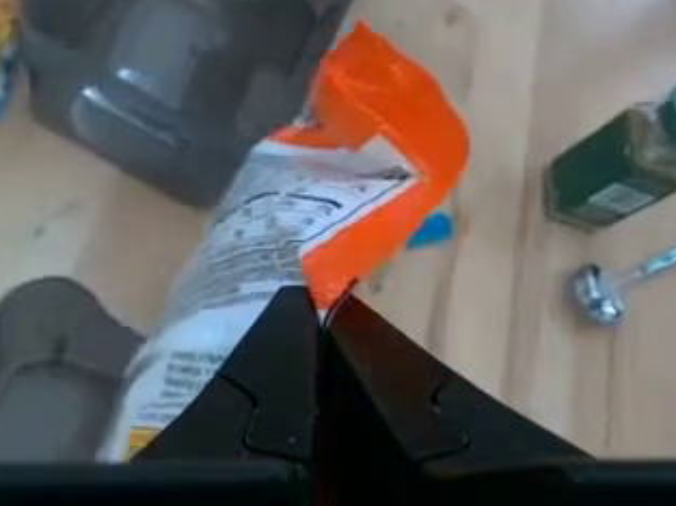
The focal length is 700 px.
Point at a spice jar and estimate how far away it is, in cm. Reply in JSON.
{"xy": [644, 156], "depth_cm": 38.3}
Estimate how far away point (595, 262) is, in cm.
44.2
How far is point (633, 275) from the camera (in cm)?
44.6
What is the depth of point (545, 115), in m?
0.49
